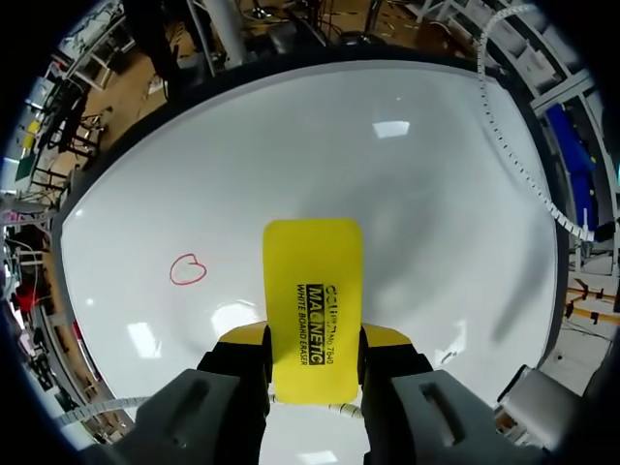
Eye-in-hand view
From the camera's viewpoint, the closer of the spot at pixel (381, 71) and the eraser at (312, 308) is the eraser at (312, 308).
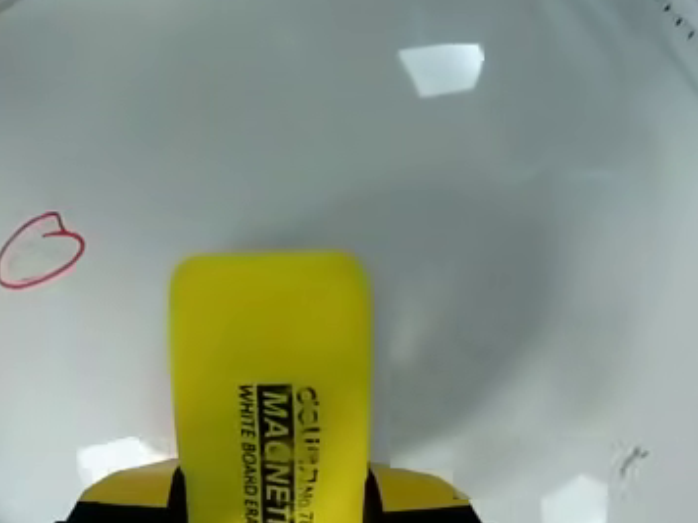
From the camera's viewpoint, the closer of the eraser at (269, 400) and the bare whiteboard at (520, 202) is the eraser.
